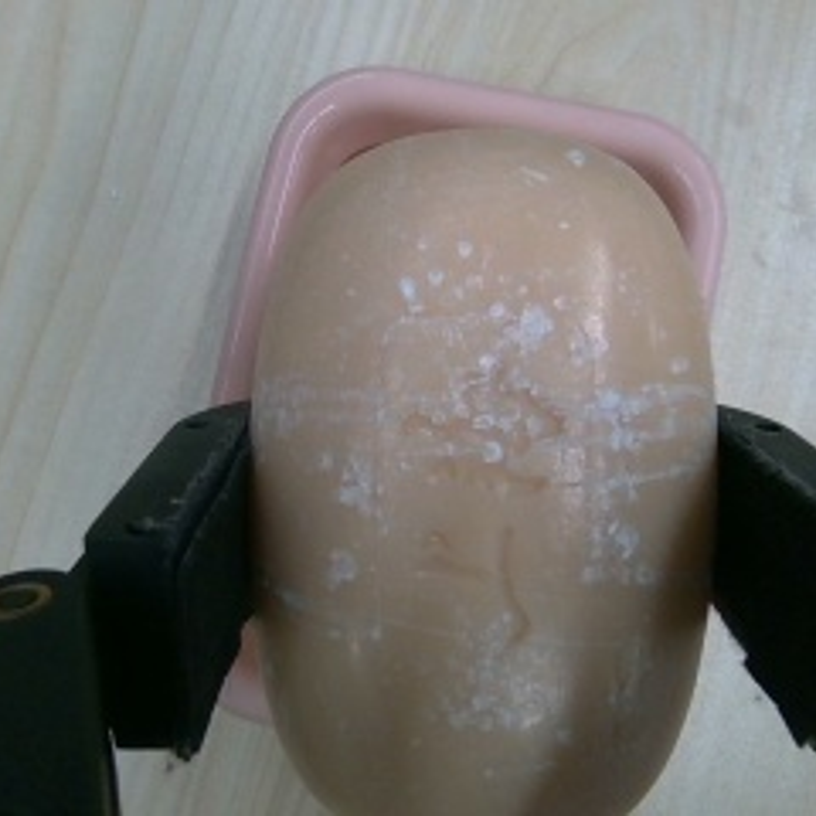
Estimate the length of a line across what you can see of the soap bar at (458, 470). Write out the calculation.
Real size ≈ 5.1 cm
Edges: (256, 470), (712, 470)
Size in the image = 712 - 256 = 456 px
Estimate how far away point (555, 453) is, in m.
0.074
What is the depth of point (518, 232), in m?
0.076
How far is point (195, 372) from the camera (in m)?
0.167
